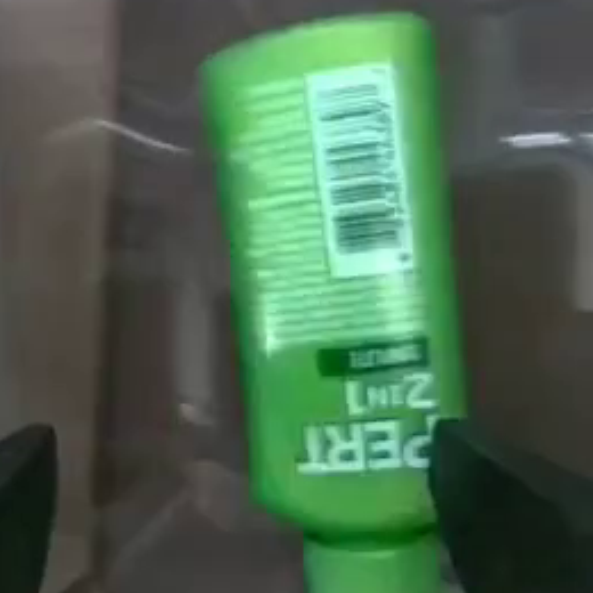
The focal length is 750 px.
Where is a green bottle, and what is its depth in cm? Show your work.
Position in the image: (343, 293)
Edge pixels: (237, 339), (457, 319)
Size in the image = √((457 - 237)² + (339 - 319)²) = 221 px
Actual size ≈ 3.5 cm
Depth = focal length · actual size / size in the image = 750 · 3.5 / 221 = 11.9 cm
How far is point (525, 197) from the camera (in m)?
0.14
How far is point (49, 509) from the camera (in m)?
0.10
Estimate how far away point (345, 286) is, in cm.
11.7
